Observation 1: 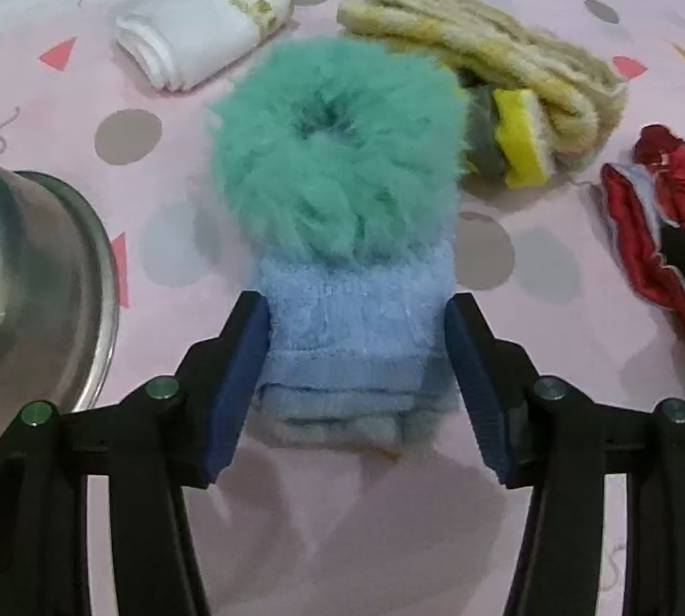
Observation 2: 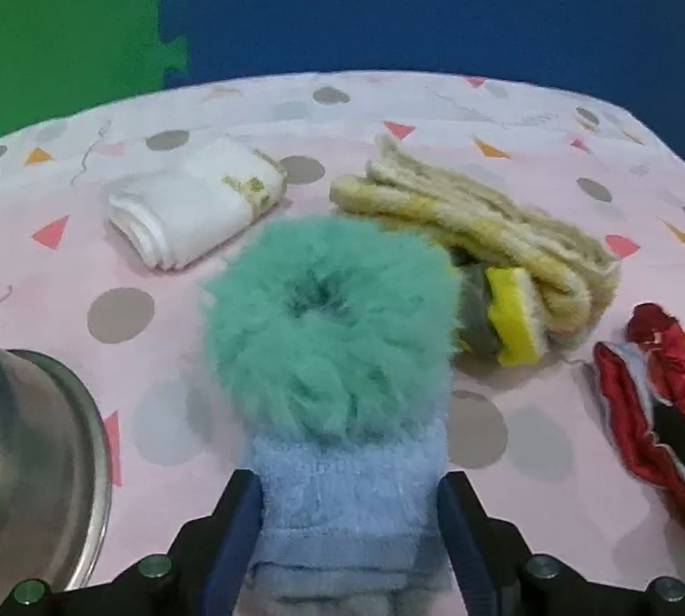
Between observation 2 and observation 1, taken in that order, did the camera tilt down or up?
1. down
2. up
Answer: 1. down
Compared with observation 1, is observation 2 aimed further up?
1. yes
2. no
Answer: 1. yes
